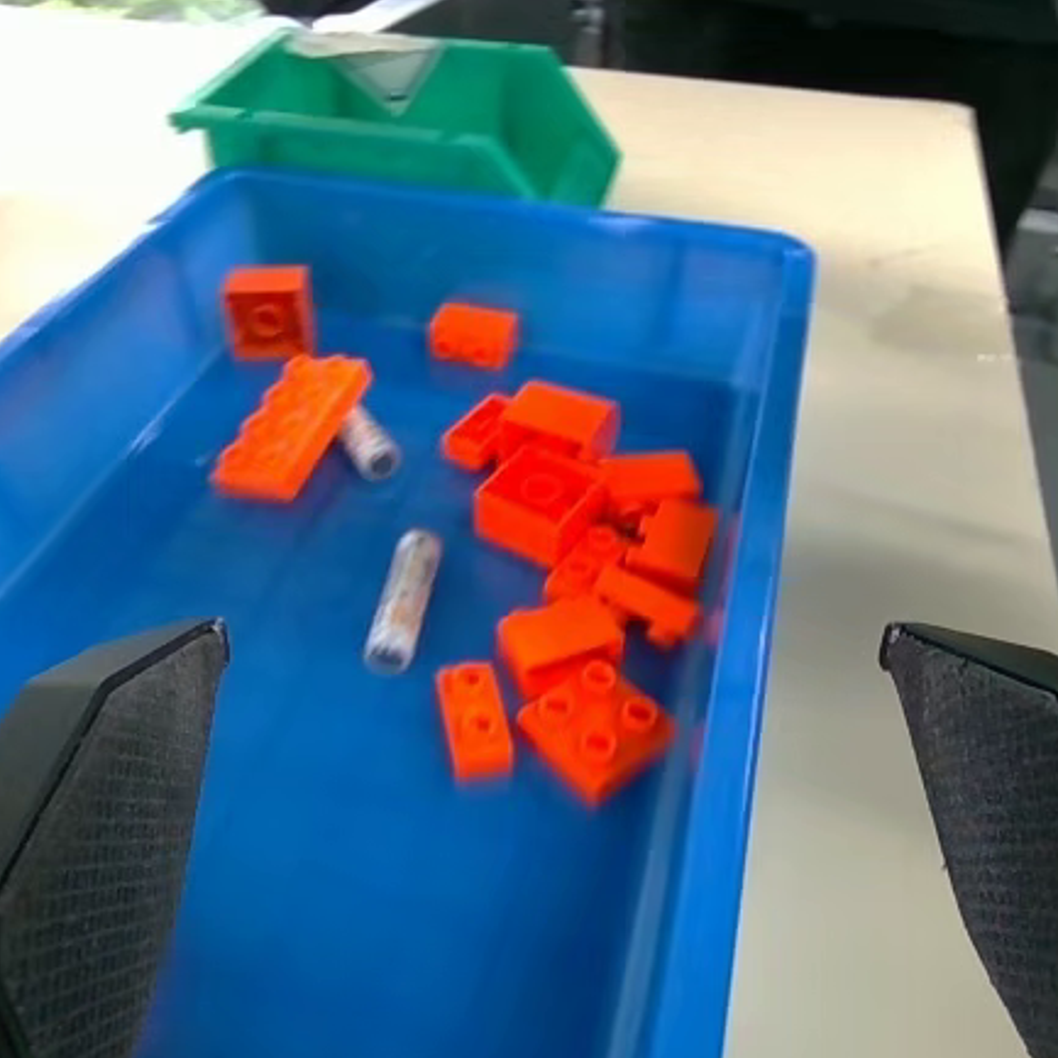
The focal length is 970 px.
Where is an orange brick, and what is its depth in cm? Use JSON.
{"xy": [465, 687], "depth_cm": 23.9}
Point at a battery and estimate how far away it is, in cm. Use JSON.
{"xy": [416, 553], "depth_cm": 27.1}
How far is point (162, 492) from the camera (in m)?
0.306
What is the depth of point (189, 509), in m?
0.300
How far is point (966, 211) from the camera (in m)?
0.500
